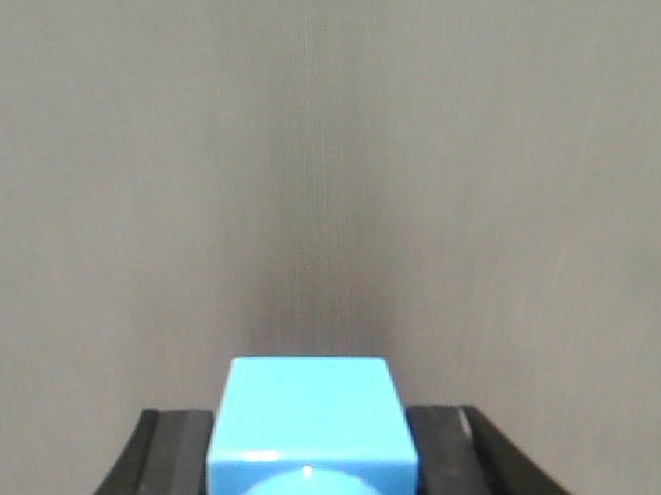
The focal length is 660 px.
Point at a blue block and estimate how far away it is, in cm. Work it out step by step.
Position in the image: (313, 463)
Edges: (209, 488), (414, 488)
Apparent span = 414 - 209 = 205 px
Physical span: about 2.7 cm
Depth = focal length * physical span / apparent span = 660 * 2.7 / 205 = 8.7 cm
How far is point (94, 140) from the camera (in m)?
0.292
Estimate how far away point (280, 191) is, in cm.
29.3
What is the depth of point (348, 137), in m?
0.297
